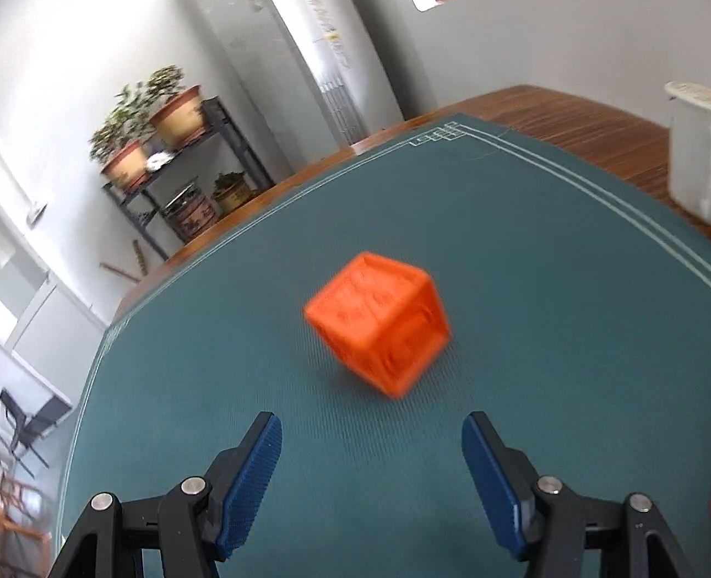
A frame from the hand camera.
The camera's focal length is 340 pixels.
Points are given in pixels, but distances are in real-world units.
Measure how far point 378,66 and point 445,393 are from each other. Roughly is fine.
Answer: 50 inches
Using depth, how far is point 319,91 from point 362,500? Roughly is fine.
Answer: 45 inches
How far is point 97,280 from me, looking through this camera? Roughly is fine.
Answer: 67 inches
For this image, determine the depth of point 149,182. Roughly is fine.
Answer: 47 inches
